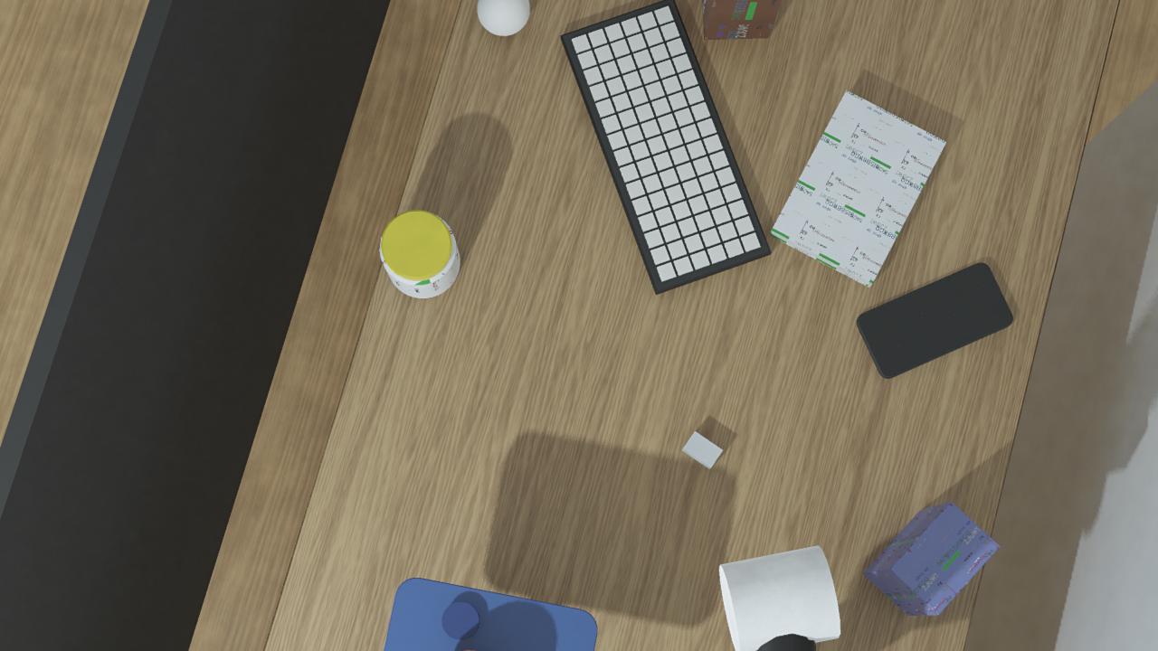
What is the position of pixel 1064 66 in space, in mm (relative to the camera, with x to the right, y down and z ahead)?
(527, -282, 1952)

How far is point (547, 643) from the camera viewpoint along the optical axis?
1.679 m

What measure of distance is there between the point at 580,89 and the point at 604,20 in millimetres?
82

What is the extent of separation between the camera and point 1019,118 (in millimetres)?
1942

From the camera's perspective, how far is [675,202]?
190.9 cm

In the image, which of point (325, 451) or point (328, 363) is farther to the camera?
point (328, 363)

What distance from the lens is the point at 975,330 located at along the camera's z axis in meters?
1.895

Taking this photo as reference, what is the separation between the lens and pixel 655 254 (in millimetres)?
1897

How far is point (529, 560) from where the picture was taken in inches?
73.23

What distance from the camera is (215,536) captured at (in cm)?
246.0

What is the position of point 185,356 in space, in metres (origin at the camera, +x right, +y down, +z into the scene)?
(-0.443, 0.035, 2.023)

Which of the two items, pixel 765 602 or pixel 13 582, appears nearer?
pixel 765 602

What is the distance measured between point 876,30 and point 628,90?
0.922 feet

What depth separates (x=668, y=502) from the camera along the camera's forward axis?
187.1 cm

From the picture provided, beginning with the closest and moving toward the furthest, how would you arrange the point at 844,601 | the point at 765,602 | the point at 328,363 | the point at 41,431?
1. the point at 765,602
2. the point at 41,431
3. the point at 844,601
4. the point at 328,363

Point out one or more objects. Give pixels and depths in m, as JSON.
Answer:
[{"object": "book", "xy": [858, 189], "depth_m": 1.905}, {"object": "block", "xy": [702, 450], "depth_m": 1.860}]

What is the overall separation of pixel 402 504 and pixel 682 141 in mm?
486

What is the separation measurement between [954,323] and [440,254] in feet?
1.797
